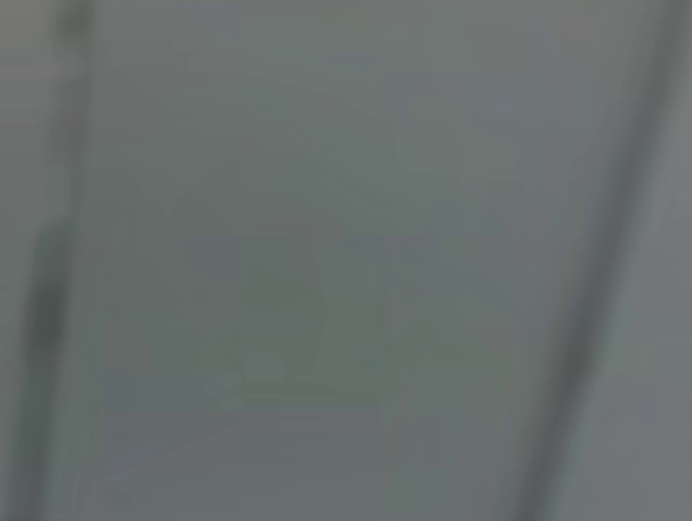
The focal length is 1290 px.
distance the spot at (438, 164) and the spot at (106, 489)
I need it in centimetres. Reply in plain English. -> It comes to 26.8 cm.
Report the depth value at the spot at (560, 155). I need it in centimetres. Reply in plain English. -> It's about 76.3 cm away.
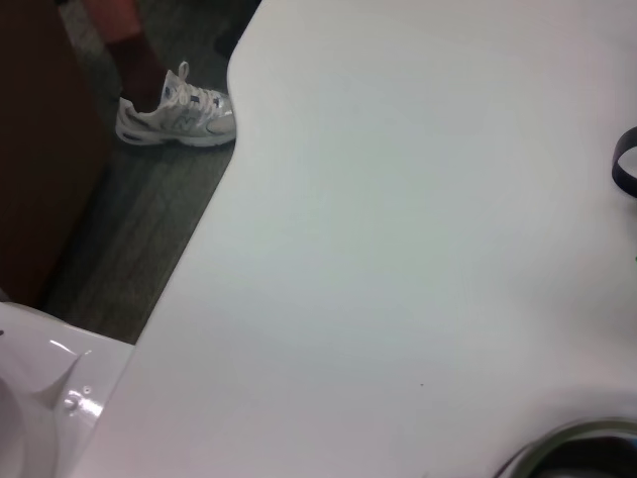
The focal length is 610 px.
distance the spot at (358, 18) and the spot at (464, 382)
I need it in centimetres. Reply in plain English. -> It comes to 19.5 cm.
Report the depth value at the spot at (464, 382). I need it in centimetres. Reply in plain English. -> It's about 22.3 cm away.
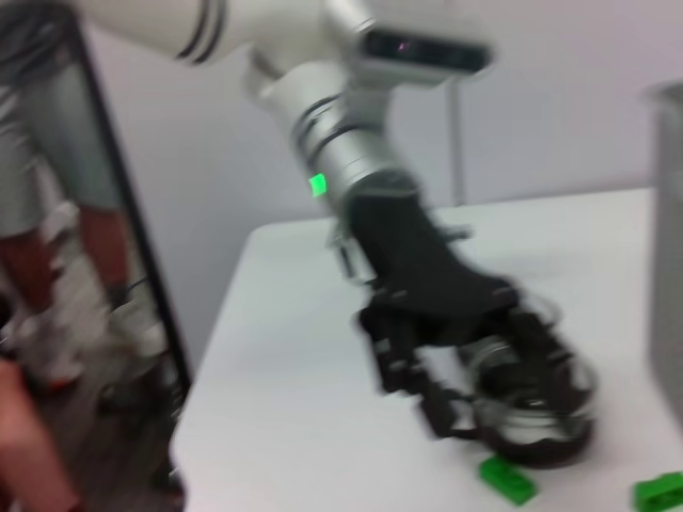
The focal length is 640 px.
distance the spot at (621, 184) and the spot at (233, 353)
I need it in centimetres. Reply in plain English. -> It comes to 50.0 cm.
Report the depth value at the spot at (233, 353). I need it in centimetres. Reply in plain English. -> It's about 53.6 cm away.
